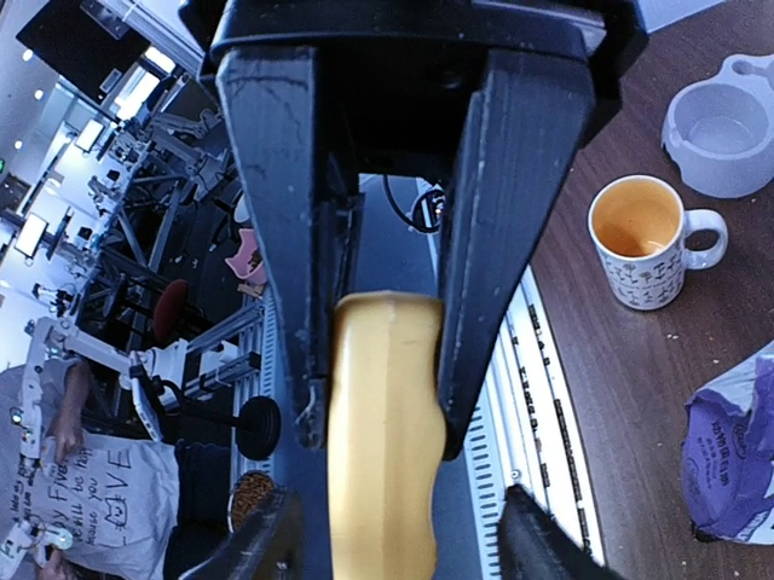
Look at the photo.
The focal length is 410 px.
Left of the end effector or right of it, where's the orange-lined mug at [641, 224]?
=> right
Would the gripper still be short of the orange-lined mug at [641, 224] after advancing 0.2 metres in the direction it points? Return a boolean.
=> true
